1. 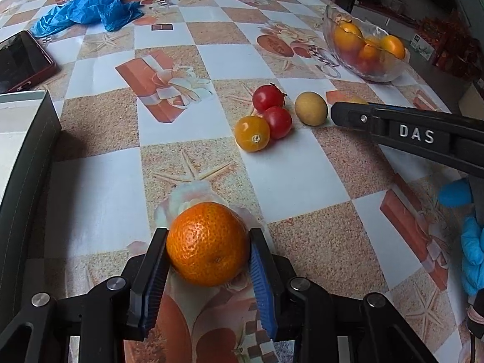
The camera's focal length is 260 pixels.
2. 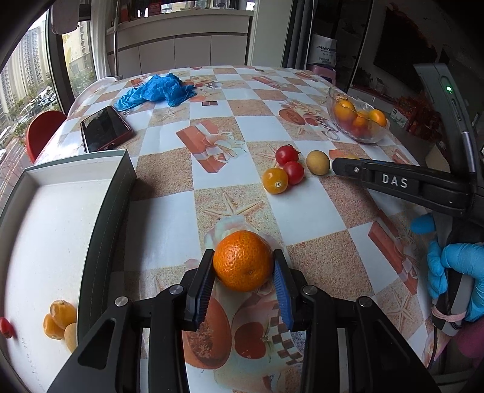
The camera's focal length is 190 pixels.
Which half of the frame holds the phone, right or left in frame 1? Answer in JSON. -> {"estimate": "left"}
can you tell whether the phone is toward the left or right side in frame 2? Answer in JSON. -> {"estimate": "left"}
